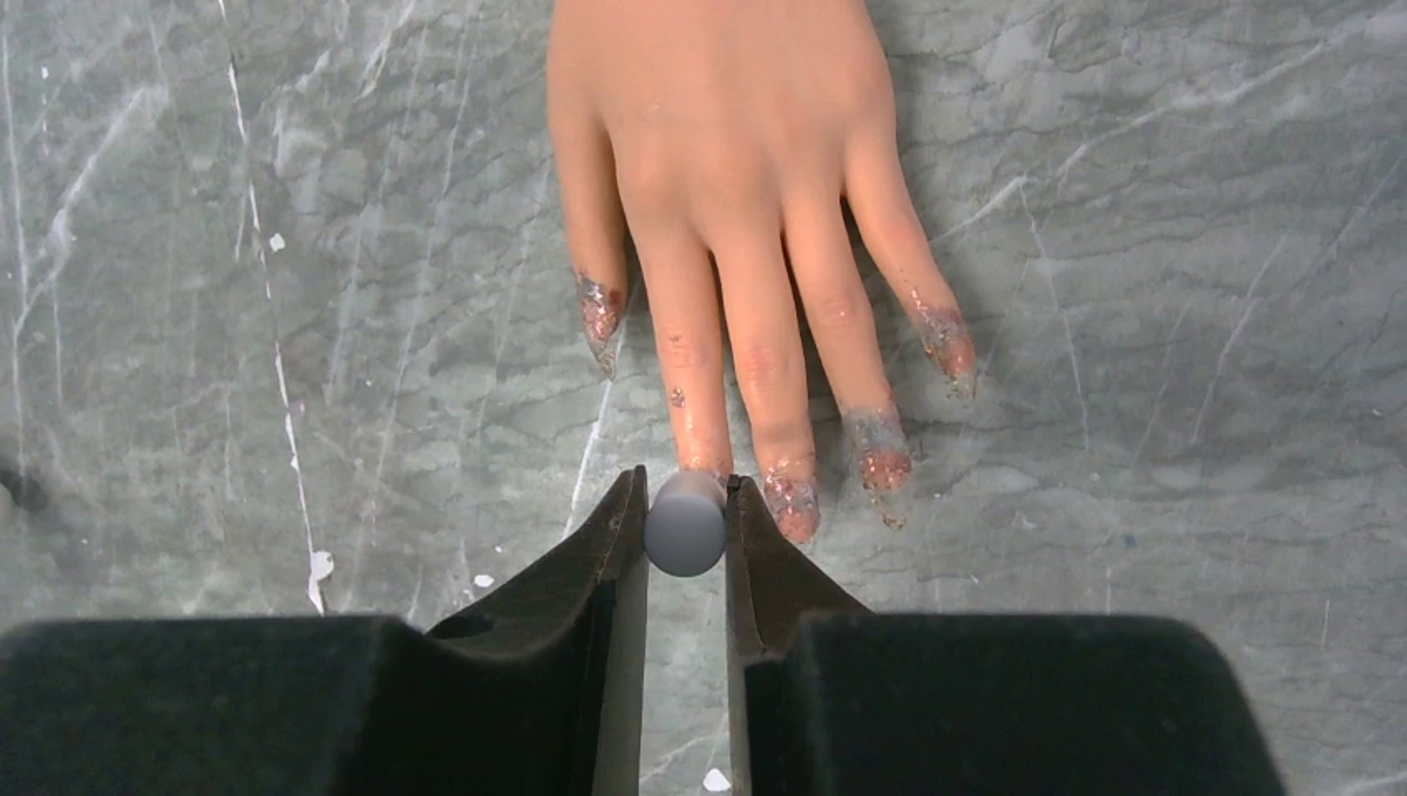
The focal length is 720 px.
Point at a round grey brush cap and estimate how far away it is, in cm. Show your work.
Pixel: (686, 538)
Edges: (685, 471), (685, 576)
Size in the image = 576 − 471 = 105 px
Real size ≈ 1.9 cm
Distance = focal length × real size / size in the image = 720 × 1.9 / 105 = 13.0 cm
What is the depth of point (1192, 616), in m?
0.180
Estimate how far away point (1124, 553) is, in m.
0.183
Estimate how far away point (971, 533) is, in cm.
19.5
